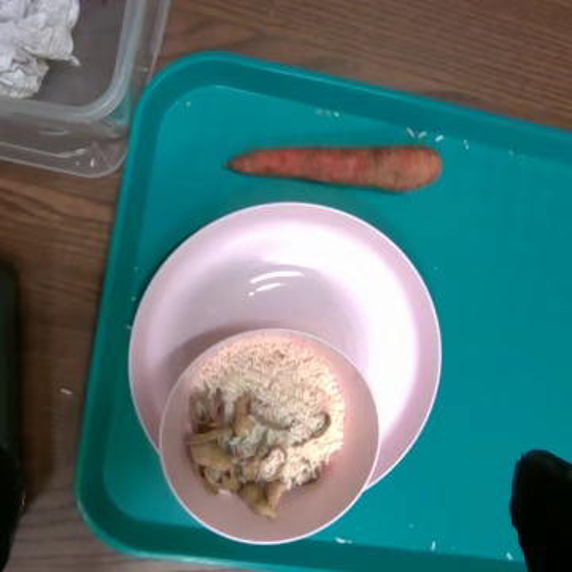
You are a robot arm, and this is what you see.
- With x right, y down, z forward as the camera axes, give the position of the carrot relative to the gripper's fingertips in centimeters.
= (7.8, -10.3, 20.1)
